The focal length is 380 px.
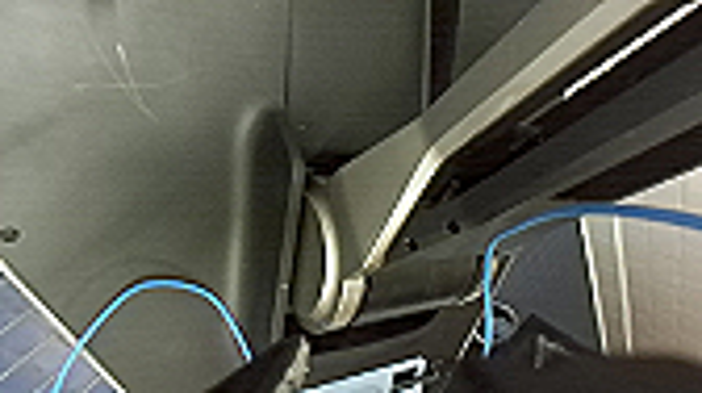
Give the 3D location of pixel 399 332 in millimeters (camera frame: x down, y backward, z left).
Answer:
(132, -394, -56)

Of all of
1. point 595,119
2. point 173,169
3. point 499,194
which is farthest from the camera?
point 173,169

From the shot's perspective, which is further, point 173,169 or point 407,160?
point 173,169

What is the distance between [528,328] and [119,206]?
984 millimetres

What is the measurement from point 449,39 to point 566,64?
0.281 m

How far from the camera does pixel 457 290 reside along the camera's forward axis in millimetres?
336

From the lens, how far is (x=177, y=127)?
10.65 inches

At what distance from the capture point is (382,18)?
391 millimetres

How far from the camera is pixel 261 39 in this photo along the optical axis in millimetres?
296

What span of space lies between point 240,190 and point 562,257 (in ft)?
4.237

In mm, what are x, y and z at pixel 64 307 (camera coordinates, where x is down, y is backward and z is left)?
(67, -249, 188)

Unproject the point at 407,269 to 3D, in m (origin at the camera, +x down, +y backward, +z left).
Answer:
(0.049, -0.292, -0.048)

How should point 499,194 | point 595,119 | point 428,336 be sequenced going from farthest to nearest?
point 428,336
point 499,194
point 595,119

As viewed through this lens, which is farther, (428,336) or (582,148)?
(428,336)

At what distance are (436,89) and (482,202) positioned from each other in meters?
0.262

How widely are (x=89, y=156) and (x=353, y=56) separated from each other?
0.801 feet

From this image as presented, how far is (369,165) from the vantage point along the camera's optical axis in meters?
0.243

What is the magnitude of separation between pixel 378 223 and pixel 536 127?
10.2 cm

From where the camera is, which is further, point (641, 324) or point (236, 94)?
point (641, 324)

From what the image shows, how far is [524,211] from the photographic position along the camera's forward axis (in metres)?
0.196

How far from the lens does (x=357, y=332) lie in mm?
379

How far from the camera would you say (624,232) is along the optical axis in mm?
1180

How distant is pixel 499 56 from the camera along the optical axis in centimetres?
17.5
